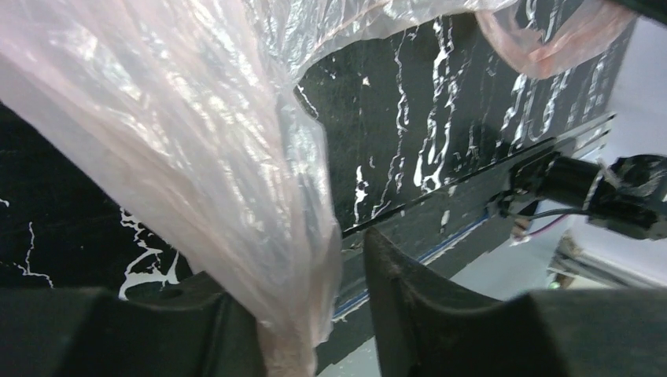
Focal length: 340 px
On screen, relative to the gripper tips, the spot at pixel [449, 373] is lower.
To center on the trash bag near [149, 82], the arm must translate left.
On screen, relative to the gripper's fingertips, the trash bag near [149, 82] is higher.
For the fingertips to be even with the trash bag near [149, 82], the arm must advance 16 millimeters.
